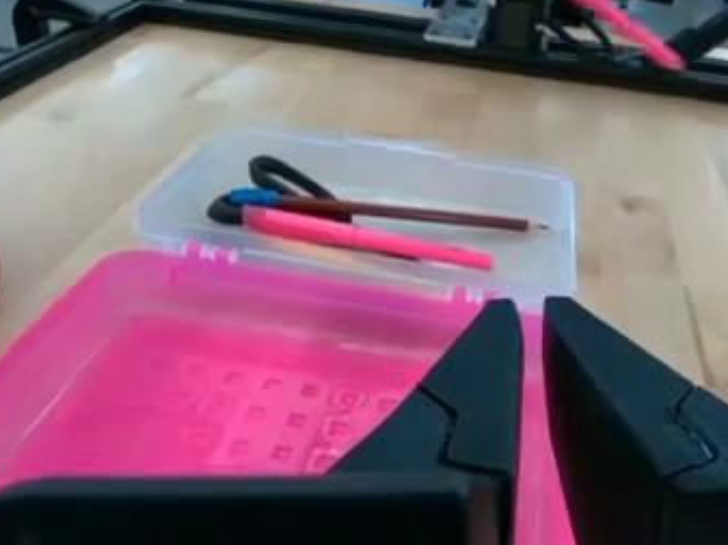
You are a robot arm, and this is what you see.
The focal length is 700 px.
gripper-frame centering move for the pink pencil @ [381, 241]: 0.054 m to the left; 0.093 m down
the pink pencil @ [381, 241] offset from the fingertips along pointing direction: 0.247 m
